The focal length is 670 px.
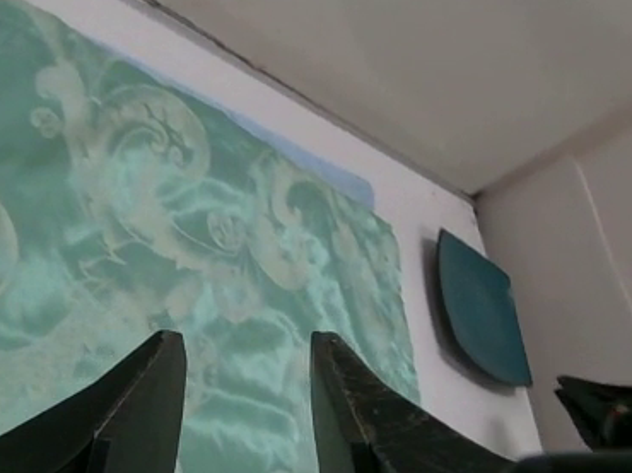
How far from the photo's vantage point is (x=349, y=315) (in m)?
0.64

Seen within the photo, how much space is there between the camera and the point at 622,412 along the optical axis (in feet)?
2.19

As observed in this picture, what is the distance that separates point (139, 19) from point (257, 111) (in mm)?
144

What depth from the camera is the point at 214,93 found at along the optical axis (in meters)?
0.64

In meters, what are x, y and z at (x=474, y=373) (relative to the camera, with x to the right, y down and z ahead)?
(0.184, 0.161, 0.791)

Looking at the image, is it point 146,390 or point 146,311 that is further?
point 146,311

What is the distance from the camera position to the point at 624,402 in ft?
2.26

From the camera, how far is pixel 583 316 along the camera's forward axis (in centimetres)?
91.5

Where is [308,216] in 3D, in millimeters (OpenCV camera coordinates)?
(-8, -19, 649)

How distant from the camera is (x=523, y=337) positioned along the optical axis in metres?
0.96

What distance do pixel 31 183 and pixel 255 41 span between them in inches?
14.36

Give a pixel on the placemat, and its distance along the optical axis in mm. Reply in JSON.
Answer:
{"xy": [62, 245], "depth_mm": 421}

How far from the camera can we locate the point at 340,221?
2.262ft

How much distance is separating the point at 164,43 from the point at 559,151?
2.054ft

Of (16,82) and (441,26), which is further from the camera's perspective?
(441,26)

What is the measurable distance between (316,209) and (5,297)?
0.34m

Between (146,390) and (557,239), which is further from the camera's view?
(557,239)

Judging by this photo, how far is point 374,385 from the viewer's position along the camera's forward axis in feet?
0.35
